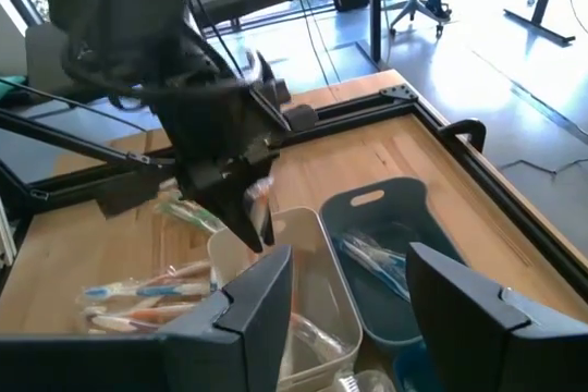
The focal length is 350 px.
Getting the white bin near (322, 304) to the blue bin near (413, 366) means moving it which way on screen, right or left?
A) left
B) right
B) right

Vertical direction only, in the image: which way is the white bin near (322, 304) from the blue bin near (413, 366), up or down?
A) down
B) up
B) up

